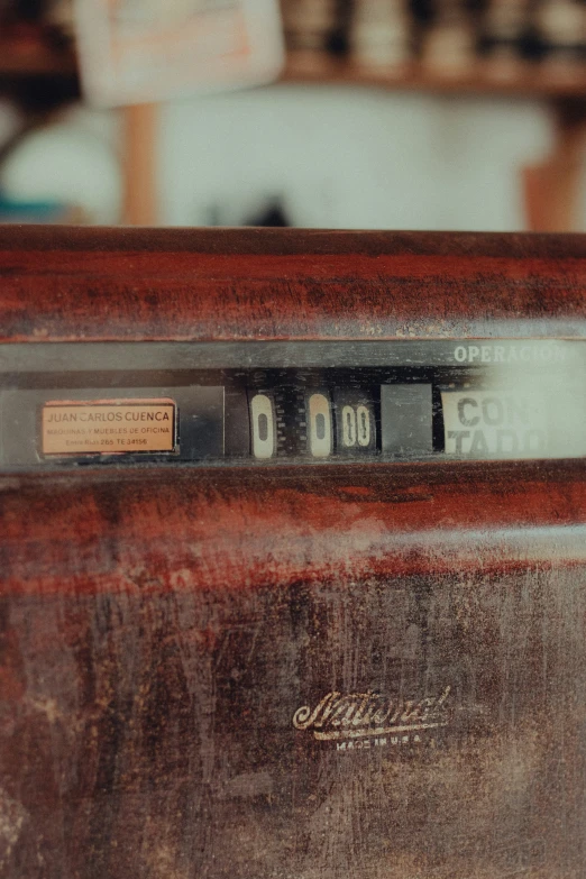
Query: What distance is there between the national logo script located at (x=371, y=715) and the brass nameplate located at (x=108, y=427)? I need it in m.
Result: 0.161 m
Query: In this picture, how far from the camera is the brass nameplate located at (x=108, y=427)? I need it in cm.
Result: 52.5 cm
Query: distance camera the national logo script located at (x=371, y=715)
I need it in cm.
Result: 53.4 cm
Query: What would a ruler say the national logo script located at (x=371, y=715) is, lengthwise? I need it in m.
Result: 0.063 m
